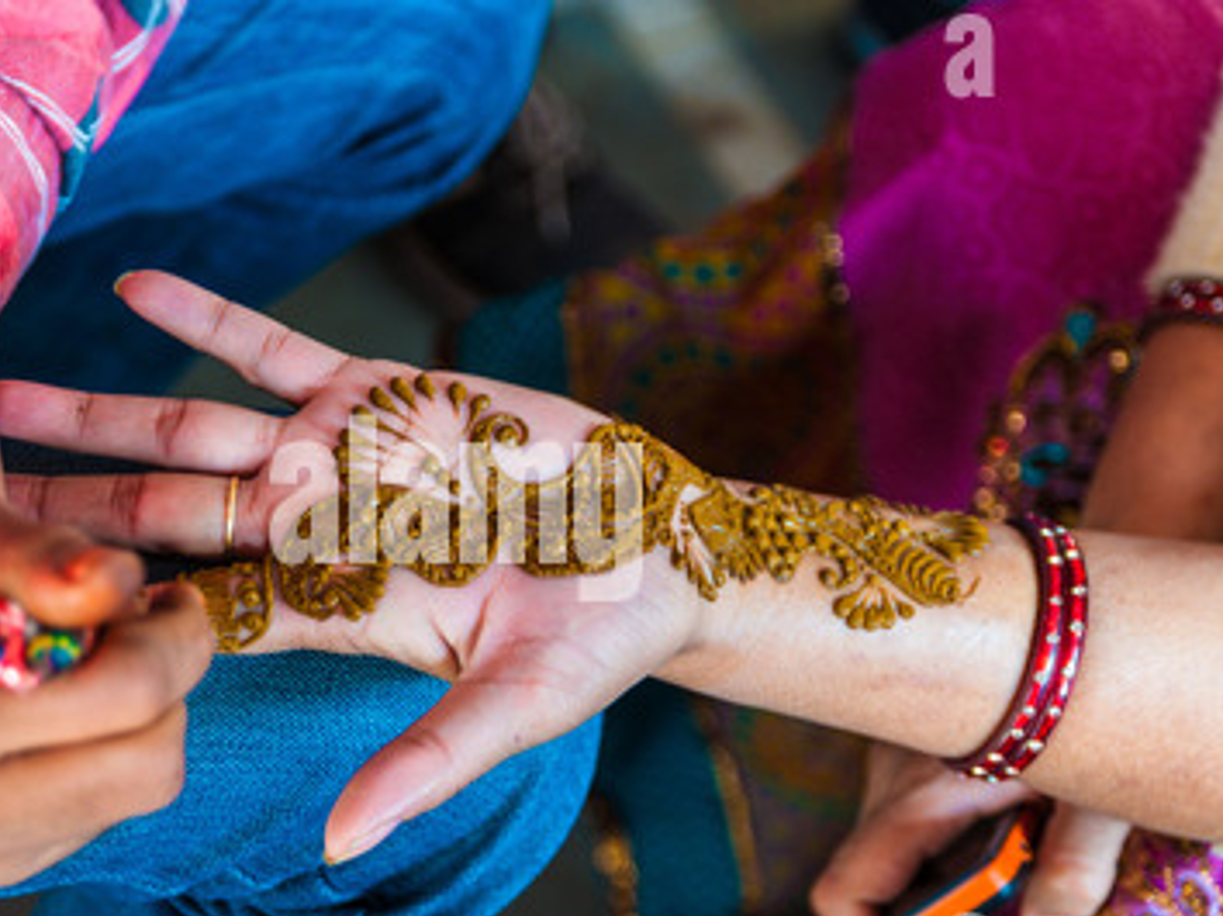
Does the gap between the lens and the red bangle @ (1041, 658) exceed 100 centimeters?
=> no
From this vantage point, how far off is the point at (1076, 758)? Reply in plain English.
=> It's roughly 46.3 centimeters from the lens.
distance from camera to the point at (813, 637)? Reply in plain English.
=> I'd say 46.7 centimeters.
